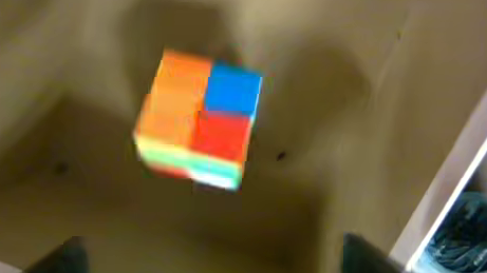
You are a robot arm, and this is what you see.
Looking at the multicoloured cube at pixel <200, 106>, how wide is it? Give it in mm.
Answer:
54
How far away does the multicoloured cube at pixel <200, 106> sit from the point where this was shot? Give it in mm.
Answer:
168
